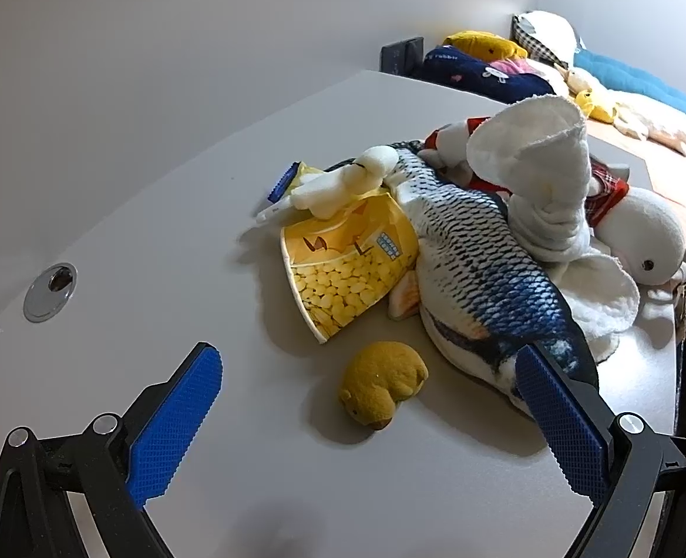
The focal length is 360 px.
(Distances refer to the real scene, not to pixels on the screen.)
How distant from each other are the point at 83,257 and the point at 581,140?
14.39 inches

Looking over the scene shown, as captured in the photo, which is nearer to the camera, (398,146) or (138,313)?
(138,313)

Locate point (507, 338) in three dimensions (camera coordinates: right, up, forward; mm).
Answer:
(81, -31, 165)

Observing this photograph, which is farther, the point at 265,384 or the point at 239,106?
the point at 239,106

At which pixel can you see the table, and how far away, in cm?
[146, 244], 26.9 cm

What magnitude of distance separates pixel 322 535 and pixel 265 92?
0.451 m

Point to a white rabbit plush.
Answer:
[642,236]

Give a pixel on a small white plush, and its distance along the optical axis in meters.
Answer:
[337, 183], 0.232 meters

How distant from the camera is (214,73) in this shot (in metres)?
0.328

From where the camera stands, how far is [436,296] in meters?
0.192

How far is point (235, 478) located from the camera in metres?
0.156

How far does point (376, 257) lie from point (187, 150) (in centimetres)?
27.1

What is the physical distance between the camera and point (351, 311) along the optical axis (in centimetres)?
20.0

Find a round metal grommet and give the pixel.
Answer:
[49,284]

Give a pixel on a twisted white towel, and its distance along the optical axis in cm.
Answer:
[545,180], 15.7 cm

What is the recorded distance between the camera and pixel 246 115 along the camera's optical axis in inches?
15.82

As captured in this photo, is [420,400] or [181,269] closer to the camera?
[420,400]

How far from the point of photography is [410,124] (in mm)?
404

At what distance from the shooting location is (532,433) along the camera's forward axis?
165 millimetres

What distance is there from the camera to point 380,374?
169 millimetres

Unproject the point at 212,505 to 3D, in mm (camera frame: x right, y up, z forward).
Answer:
(-66, -113, 145)

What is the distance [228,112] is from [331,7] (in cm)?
22.5

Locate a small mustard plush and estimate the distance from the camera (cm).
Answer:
(384, 383), 16.9 cm
